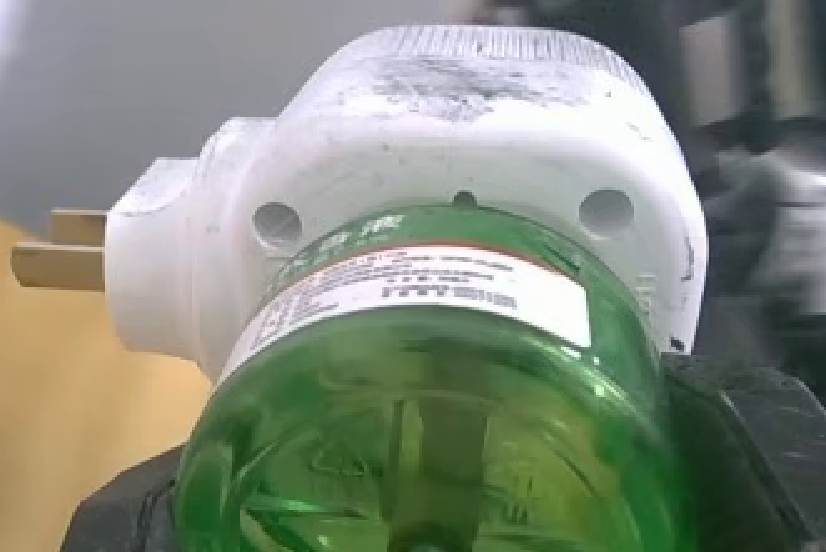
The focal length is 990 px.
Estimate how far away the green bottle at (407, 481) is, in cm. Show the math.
Physical size ≈ 4.0 cm
Edge pixels: (182, 531), (667, 425)
Apparent size = √((667 − 182)² + (531 − 425)²) = 496 px
Distance = focal length × physical size / apparent size = 990 × 4.0 / 496 = 8.0 cm
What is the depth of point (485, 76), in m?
0.109
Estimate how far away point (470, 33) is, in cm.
12.0
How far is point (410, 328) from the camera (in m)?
0.076
